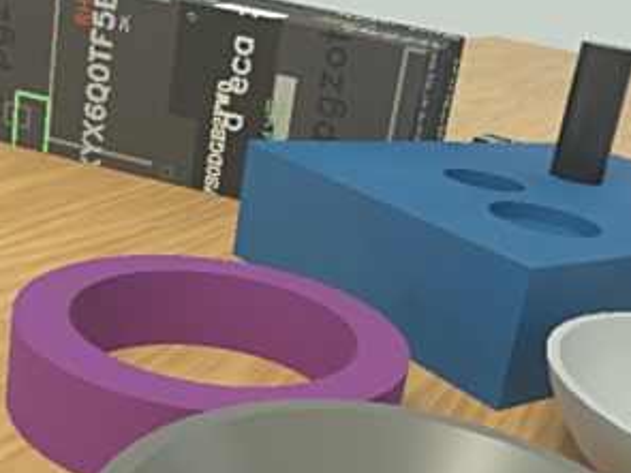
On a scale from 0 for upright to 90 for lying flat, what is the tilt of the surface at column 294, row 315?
0 degrees

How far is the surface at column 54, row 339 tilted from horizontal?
0 degrees

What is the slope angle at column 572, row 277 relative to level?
90 degrees

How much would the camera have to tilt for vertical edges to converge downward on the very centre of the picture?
74 degrees

